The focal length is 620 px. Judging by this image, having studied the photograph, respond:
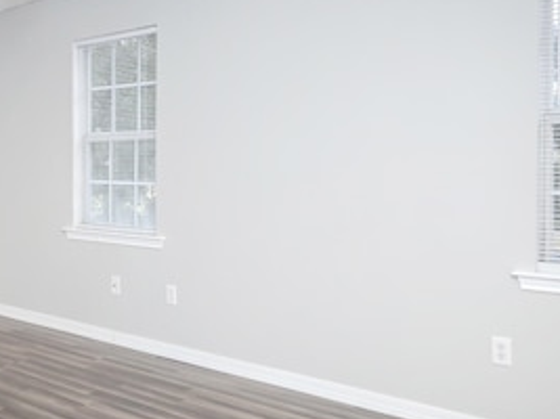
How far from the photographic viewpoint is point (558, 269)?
312 cm

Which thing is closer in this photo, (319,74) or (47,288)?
(319,74)

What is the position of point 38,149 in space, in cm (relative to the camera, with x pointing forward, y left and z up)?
(481, 199, 49)

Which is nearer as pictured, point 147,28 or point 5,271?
point 147,28

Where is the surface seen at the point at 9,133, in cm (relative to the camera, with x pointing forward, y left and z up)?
(498, 233, 66)

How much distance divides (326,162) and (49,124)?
2421mm

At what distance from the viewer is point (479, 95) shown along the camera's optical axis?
3209mm

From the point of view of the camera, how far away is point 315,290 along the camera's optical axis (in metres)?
3.66

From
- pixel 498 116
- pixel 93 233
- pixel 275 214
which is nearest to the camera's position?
pixel 498 116

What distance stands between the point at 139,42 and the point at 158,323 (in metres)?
2.02

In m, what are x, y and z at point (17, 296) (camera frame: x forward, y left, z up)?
(4.98, 2.23, -0.75)

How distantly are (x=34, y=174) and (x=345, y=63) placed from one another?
2.75m

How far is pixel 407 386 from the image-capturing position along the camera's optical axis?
343 cm

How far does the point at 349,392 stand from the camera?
358cm

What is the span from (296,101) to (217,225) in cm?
94

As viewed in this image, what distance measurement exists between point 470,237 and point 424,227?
8.5 inches

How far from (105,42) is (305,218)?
2.12 m

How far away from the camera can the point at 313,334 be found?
368 centimetres

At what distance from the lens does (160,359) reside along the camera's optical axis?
4160mm

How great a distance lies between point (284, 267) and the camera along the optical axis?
12.3 ft

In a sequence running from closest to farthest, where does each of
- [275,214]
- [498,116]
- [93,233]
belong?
[498,116], [275,214], [93,233]

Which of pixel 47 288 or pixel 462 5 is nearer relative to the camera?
pixel 462 5

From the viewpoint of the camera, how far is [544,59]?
3.09 meters
